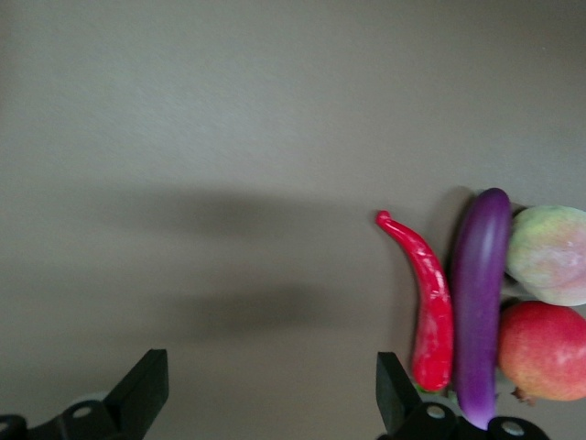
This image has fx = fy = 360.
Input: Guess how far the point at column 516, row 177 is from the lens. Use cm. Just the number.
Output: 30.6
Input: How far do you reckon the point at column 516, row 177 is from the point at column 357, row 22? Use cm. Just the number.
Output: 18.8
Input: Can you measure the point at column 407, row 284 to the point at column 412, row 241? Use cm. Just the number.
Output: 4.5
Input: How much is the distance from the point at column 186, row 256 to the point at column 104, row 135? Use cm. Just the number.
Output: 10.1
Input: depth from camera for the point at column 357, row 22
Use cm. Just the number.
Output: 25.9
Input: Depth reading at the point at column 412, row 241? Use cm. Just the number.
Output: 28.2
Input: From where this photo was taken, how far away is the point at column 104, row 135? Use cm. Just the number.
Output: 24.1
